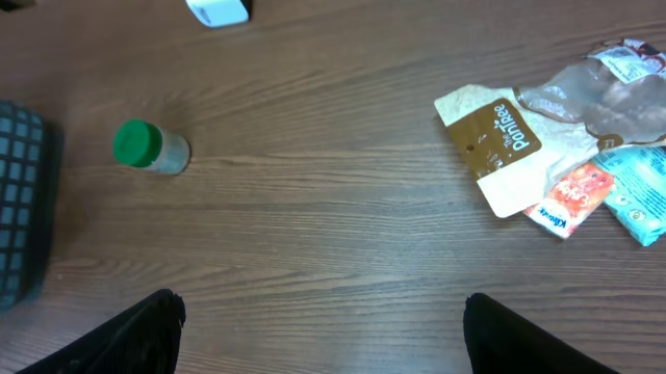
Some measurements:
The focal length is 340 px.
The estimated depth of pixel (389, 356) from the camera is 39.5 cm.
The estimated depth of pixel (515, 58) from the camera is 40.5 cm.
Looking through the camera, pixel (337, 35) is about 48.7 cm away.
The picture puts pixel (65, 69) at a depth of 66.8 cm.
As far as I can tell, pixel (509, 194) is 31.9 cm from the camera.
Of pixel (636, 44) and pixel (98, 115), the one sitting further away is pixel (98, 115).
